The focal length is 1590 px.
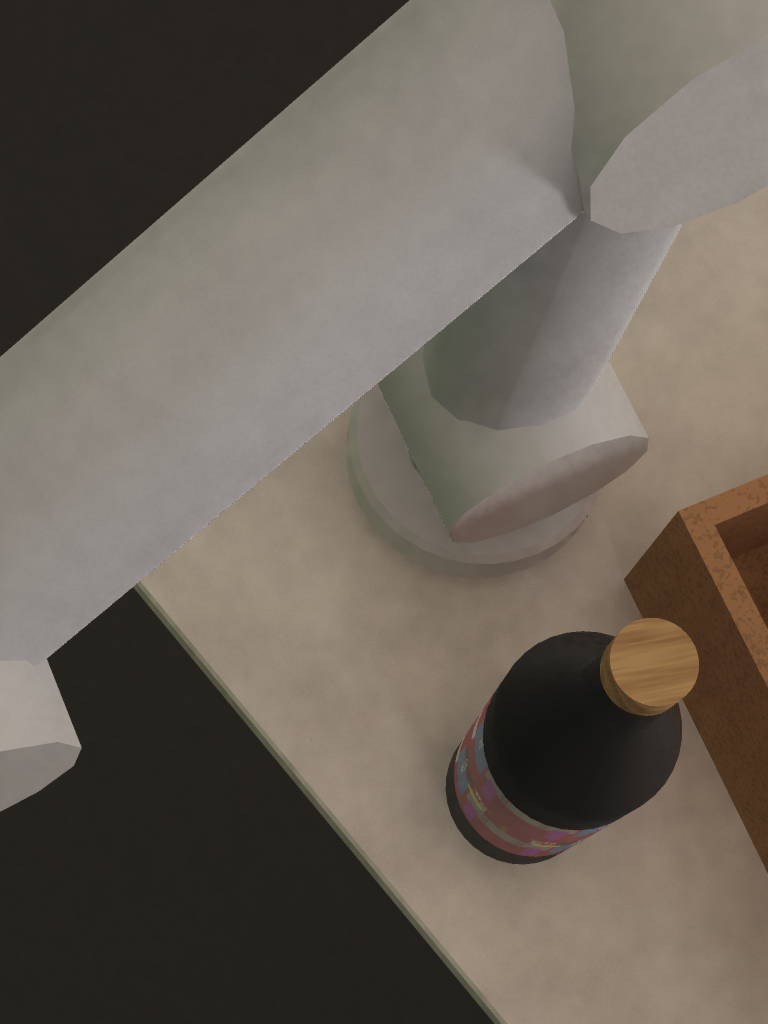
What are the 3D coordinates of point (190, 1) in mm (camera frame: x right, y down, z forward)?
(-247, -652, 2034)

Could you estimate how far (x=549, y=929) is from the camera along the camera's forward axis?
0.794 meters

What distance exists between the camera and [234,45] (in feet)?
6.622

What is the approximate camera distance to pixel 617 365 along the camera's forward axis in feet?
2.921

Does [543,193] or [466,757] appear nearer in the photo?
[543,193]

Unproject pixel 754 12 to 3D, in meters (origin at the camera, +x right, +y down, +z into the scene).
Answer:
(0.094, -0.127, 0.406)

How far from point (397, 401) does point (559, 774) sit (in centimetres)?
22.1

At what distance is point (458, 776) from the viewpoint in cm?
75.6

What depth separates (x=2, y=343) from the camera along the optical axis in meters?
1.874

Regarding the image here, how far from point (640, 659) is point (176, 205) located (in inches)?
8.26

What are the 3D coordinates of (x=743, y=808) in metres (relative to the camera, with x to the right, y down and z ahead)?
(0.182, 0.150, 0.808)

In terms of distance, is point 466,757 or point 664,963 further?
point 664,963

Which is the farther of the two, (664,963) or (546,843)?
(664,963)

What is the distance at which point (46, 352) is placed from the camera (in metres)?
0.468

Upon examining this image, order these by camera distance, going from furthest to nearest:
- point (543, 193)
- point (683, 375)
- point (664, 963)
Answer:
point (683, 375) > point (664, 963) > point (543, 193)

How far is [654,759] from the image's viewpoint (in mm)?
609

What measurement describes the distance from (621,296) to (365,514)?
27.9 centimetres

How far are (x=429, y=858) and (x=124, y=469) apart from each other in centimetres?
39.9

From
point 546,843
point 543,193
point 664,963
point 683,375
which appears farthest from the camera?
point 683,375

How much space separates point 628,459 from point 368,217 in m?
0.351

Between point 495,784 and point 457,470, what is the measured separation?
148mm

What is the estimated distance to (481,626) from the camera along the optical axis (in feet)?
2.752

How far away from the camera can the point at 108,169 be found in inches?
76.88
